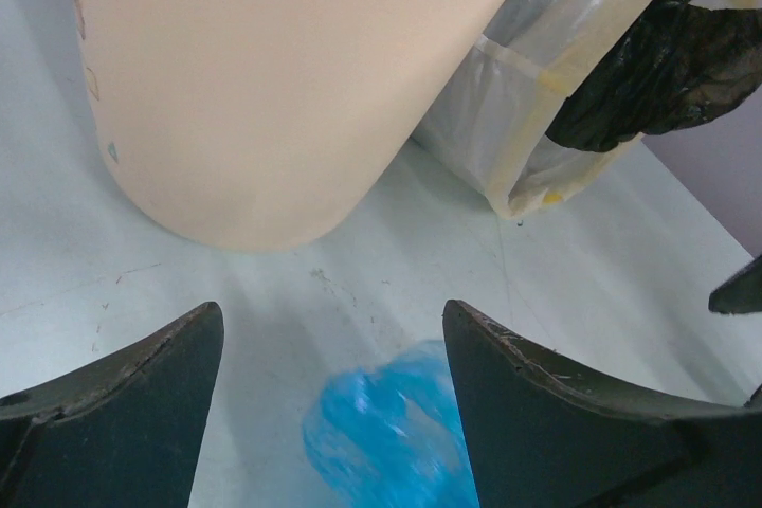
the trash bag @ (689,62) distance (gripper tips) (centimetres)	44.1
